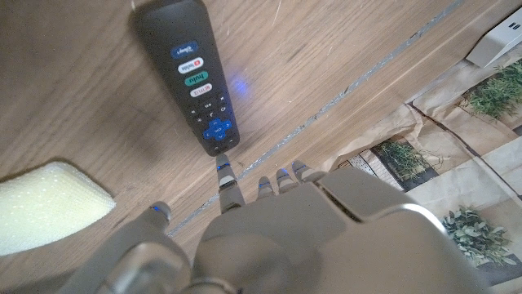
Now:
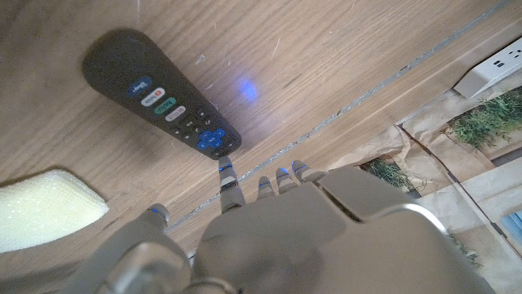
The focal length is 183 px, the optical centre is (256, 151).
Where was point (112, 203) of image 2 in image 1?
[120, 199]
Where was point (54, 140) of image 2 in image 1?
[50, 127]
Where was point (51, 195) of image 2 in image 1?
[54, 188]
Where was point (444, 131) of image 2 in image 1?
[459, 104]
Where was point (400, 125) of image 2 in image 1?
[411, 103]
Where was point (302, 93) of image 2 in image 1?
[307, 67]
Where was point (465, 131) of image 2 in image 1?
[482, 102]
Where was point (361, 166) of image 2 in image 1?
[372, 149]
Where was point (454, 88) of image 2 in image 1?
[467, 58]
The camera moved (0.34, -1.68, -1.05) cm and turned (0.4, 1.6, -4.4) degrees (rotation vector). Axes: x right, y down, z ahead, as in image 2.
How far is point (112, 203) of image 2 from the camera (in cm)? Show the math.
In image 1: (120, 199)
Lens distortion: small
Corrected for the turn = (120, 199) rotated by (-0.4, -1.6, 4.4) degrees = (108, 190)
Shift in y = 190 - 203 = -13 px
Pixels from centre = 190 - 151 = 39 px
Depth = (focal length * move down - pixels from centre * move ahead) / shift = (183 * (-1.68) - 39 * (-1.05)) / (-13) = (-307.44 - (-40.95)) / (-13) = -266.49 / (-13) = 20.5 cm
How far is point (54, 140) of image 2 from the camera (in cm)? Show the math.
In image 1: (50, 127)
Lens distortion: small
Corrected for the turn = (50, 127) rotated by (-0.4, -1.6, 4.4) degrees = (41, 111)
Shift in y = 111 - 140 = -29 px
Pixels from centre = 111 - 151 = -40 px
Depth = (focal length * move down - pixels from centre * move ahead) / shift = (183 * (-1.68) - (-40) * (-1.05)) / (-29) = (-307.44 - 42) / (-29) = -349.44 / (-29) = 12.0 cm
